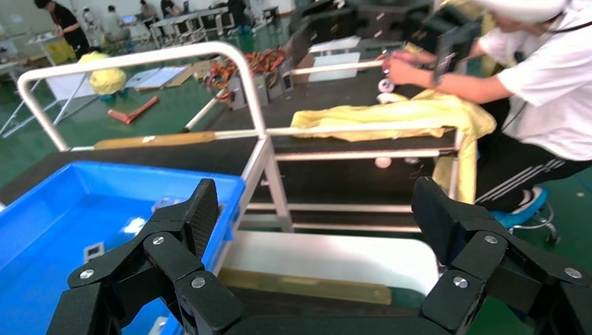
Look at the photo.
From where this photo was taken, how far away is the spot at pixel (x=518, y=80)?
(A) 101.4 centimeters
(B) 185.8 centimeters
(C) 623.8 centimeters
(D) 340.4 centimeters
(A)
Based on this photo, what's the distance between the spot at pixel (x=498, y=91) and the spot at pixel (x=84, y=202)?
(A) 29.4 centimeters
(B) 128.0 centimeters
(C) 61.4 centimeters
(B)
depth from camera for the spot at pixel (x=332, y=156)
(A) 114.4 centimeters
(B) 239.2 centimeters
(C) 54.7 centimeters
(A)
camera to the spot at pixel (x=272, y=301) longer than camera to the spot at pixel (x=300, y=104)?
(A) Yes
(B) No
(B)
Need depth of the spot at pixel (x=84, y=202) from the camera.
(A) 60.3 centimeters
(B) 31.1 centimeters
(A)
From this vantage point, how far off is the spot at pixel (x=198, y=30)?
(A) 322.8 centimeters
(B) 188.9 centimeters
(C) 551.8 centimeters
(C)
